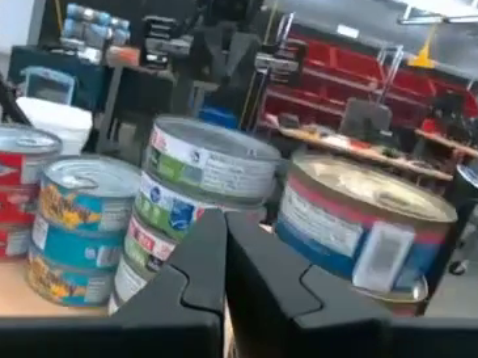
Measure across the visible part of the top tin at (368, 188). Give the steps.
True size ≈ 8.4 cm
Opposite edges: (293, 159), (453, 221)
Apparent size = sqrt((453 - 293)^2 + (221 - 159)^2) = 172 px
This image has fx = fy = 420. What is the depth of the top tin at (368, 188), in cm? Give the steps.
Distance from the camera = focal length * true size / apparent size = 420 * 8.4 / 172 = 20.5 cm
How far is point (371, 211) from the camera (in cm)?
19.3
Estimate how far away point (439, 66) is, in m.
4.05
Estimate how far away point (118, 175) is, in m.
0.35
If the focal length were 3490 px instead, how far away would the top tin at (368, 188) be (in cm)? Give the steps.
Distance from the camera = focal length * true size / apparent size = 3490 * 8.4 / 172 = 170.4 cm
